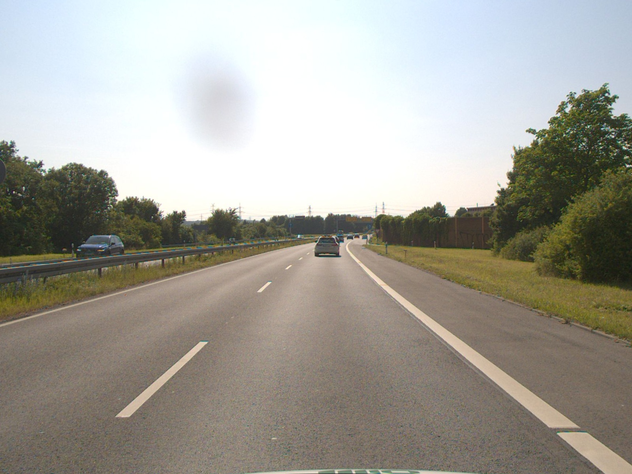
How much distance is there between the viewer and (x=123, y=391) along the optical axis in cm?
643

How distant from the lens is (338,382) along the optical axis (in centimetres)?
685

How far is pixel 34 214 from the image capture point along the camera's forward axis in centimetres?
6381

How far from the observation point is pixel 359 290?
19.0 metres

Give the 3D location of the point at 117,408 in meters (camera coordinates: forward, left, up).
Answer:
(5.78, 1.78, -1.46)

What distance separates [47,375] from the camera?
7145 mm

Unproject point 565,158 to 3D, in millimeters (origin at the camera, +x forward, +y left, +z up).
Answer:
(32059, -12689, 3781)

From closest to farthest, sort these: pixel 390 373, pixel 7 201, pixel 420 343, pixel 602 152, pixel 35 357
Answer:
pixel 390 373 < pixel 35 357 < pixel 420 343 < pixel 602 152 < pixel 7 201

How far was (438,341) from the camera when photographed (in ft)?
31.3

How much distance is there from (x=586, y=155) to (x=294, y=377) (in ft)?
91.8

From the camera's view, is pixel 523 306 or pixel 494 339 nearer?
pixel 494 339

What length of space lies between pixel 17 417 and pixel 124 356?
2.87m

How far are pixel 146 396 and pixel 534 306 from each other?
972 cm

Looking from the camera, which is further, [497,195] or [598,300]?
[497,195]

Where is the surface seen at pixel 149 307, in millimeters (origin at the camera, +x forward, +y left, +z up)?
(14086, 3630, -1477)

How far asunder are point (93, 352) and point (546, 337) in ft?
22.2

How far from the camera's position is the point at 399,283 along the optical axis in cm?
2173

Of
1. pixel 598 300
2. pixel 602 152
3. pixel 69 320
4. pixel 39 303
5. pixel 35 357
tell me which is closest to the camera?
pixel 35 357

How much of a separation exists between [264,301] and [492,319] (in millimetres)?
5640

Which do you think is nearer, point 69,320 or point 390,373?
point 390,373

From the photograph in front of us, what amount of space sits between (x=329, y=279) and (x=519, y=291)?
7840 millimetres

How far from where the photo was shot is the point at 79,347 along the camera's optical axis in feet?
29.6

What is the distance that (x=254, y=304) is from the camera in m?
14.7
